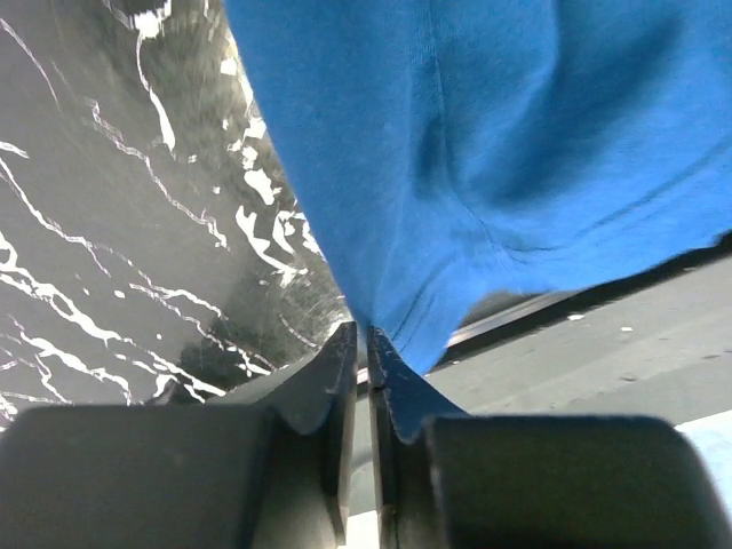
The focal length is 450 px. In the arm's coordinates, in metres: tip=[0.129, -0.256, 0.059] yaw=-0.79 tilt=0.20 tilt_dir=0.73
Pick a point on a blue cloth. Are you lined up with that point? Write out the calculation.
Blue cloth: at (474, 148)
Going straight down, the gripper lands at: (362, 287)
Gap right in the picture ≈ 0.037 m
Gap up in the picture ≈ 0.050 m
Picture right, in the arm's axes = (cos(yaw), sin(yaw)) = (cos(-0.79), sin(-0.79)) = (0.704, -0.710)
Picture up, in the arm's axes = (-sin(yaw), cos(yaw)) = (0.710, 0.704)
Move = gap right · picture right + gap up · picture up = 0.037 · (0.704, -0.710) + 0.050 · (0.710, 0.704) = (0.062, 0.009) m
Goal = tip + move = (0.129, -0.256) + (0.062, 0.009) = (0.191, -0.247) m
Distance to move = √(0.062² + 0.009²) = 0.063 m
Lined up (within 0.02 m)? 0.063 ≥ 0.02, so no
